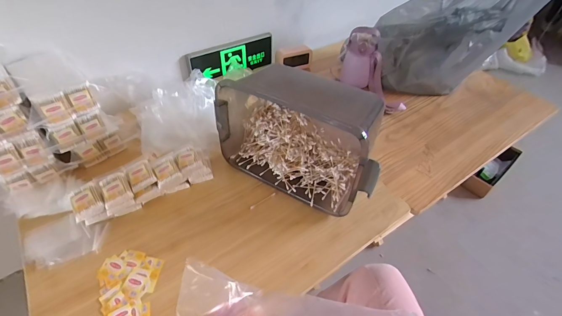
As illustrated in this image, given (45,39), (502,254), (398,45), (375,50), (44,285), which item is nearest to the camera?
(44,285)

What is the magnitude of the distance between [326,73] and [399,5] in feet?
1.377

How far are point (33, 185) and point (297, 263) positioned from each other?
651mm

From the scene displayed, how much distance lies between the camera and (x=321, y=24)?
1483mm

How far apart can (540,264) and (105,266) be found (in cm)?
153.6

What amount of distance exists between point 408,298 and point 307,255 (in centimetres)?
20.9

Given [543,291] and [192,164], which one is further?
[543,291]

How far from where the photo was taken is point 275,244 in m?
0.656

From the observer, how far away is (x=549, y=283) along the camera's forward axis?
118.3 centimetres

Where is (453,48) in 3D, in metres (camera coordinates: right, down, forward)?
(0.612, -0.388, 1.056)

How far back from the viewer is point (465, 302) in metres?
1.082

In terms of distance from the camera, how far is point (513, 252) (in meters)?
1.241

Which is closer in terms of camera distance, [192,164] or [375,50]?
[192,164]

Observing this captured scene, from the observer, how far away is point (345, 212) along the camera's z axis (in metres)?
0.680

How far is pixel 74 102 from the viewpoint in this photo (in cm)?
68.6

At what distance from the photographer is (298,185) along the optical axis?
747mm

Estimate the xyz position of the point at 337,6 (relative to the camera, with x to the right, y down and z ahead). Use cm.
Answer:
(26.2, -70.0, 137.1)

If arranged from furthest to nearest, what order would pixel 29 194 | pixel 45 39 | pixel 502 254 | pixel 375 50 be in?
pixel 502 254 → pixel 375 50 → pixel 45 39 → pixel 29 194

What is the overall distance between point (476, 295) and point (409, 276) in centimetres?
22.9

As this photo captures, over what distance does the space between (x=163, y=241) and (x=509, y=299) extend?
1.182m

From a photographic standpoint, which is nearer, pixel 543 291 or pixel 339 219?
pixel 339 219

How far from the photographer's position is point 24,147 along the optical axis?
2.210ft

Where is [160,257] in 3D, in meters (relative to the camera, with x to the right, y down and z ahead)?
(-0.254, 0.210, 0.628)
